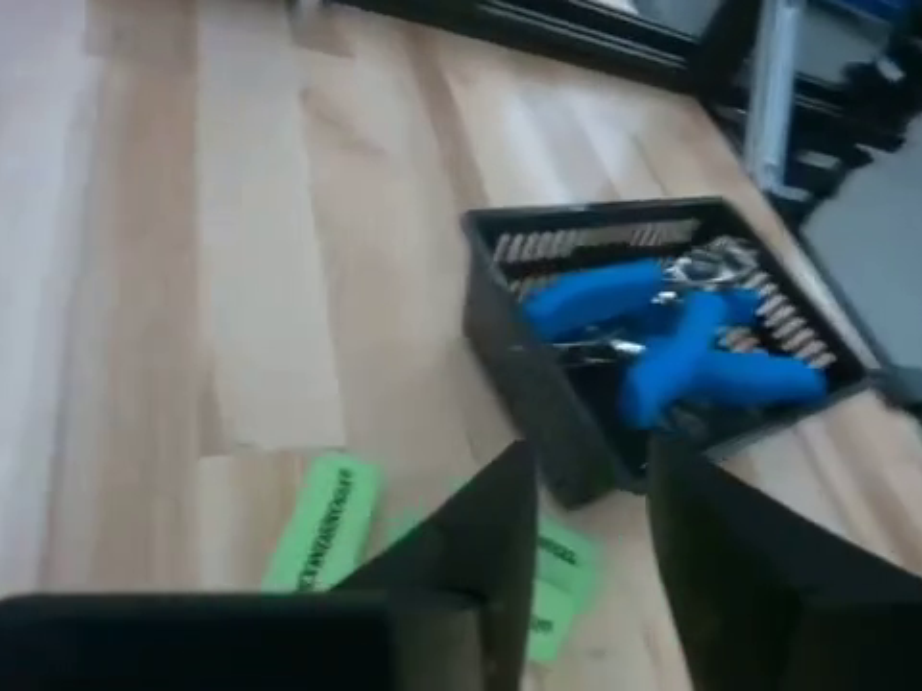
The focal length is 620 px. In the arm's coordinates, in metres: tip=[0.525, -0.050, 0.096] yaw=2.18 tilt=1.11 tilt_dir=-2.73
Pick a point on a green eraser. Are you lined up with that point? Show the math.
Green eraser: pixel (321, 540)
Where the gripper would land if lowered straight down: (442, 637)
Gap right in the picture ≈ -0.041 m
Gap up in the picture ≈ 0.018 m
Picture right, in the arm's axes = (cos(yaw), sin(yaw)) = (cos(2.18), sin(2.18)) = (-0.572, 0.820)
Picture up, in the arm's axes = (-sin(yaw), cos(yaw)) = (-0.820, -0.572)
Move = gap right × picture right + gap up × picture up = -0.041 × (-0.572, 0.820) + 0.018 × (-0.820, -0.572) = (0.009, -0.044) m
Goal = tip + move = (0.525, -0.050) + (0.009, -0.044) = (0.534, -0.094) m
Length of the move = √(0.009² + (-0.044)²) = 0.045 m
Lined up (within 0.02 m)? 0.045 ≥ 0.02, so no
